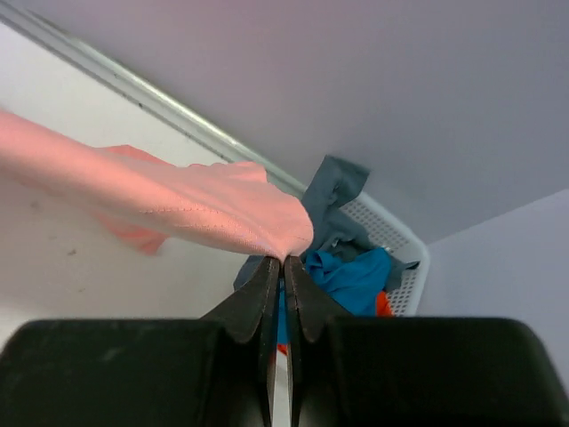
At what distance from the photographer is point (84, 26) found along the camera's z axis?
605 mm

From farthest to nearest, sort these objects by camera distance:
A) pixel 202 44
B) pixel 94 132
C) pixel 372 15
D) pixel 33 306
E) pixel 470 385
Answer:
pixel 94 132, pixel 202 44, pixel 33 306, pixel 372 15, pixel 470 385

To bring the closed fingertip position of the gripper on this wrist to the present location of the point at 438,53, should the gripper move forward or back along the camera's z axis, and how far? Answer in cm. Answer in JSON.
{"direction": "forward", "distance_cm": 27.7}

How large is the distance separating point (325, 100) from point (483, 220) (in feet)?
1.165

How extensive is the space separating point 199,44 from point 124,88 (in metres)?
0.210

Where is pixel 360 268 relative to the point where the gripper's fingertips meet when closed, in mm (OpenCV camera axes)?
(132, 73, 434)

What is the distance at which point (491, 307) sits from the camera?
0.520 m

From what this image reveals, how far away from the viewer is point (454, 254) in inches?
25.60

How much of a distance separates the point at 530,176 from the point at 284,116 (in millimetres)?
394

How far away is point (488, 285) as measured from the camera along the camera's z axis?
21.52 inches

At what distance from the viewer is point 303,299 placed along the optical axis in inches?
3.68

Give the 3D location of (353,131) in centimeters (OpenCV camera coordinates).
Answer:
(11.9, -13.4, 58.0)

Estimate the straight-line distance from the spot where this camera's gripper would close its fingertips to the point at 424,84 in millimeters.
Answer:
416

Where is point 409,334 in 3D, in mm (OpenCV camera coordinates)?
(12, 11, 33)

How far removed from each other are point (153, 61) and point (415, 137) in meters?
0.469

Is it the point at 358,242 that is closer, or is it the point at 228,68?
the point at 228,68

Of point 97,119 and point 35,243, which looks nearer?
point 35,243

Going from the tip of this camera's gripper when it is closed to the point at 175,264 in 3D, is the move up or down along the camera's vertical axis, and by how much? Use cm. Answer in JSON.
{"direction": "down", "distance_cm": 6.8}

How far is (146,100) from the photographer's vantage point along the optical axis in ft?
2.224

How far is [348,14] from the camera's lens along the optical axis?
42.9 cm

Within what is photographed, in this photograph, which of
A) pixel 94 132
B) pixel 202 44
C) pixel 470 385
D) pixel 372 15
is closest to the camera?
pixel 470 385

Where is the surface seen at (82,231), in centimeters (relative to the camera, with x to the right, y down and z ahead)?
(-31.4, 3.1, 54.8)

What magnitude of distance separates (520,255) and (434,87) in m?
0.286

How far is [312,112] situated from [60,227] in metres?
0.439

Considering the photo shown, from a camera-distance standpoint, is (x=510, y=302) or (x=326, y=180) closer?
(x=510, y=302)

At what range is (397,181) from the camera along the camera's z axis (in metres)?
0.632

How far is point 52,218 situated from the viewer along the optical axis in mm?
538
